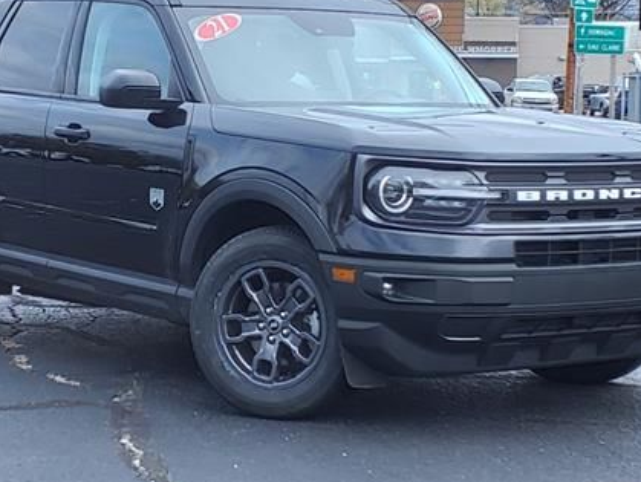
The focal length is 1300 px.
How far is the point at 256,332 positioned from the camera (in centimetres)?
562

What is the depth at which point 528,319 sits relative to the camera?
5.12 meters

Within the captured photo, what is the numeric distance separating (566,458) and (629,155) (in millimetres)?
1279

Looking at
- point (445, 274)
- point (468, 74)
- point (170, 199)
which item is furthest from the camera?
point (468, 74)

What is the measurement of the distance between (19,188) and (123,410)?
1565mm

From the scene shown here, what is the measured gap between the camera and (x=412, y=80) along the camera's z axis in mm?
6671

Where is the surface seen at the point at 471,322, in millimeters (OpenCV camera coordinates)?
(585, 313, 5058)

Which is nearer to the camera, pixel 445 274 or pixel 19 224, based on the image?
pixel 445 274

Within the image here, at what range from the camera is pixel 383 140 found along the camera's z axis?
518 cm

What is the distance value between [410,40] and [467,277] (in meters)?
2.37

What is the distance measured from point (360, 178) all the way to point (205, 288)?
0.96 m

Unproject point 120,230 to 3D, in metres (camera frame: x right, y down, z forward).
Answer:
(-0.96, -0.05, 6.21)

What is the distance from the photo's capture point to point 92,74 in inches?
261

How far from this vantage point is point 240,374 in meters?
5.63

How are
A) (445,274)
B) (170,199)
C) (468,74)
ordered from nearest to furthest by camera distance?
(445,274) < (170,199) < (468,74)

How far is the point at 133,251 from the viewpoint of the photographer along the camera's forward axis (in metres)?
6.16

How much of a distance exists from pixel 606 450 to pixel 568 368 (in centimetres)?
102

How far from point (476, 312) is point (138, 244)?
1.84 metres

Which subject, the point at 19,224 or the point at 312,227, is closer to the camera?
the point at 312,227

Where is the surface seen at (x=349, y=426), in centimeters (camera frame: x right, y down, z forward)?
(12, 79, 557)

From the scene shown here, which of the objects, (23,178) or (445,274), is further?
(23,178)

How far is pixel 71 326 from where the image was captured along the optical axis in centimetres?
779

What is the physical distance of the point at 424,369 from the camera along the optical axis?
17.0 feet
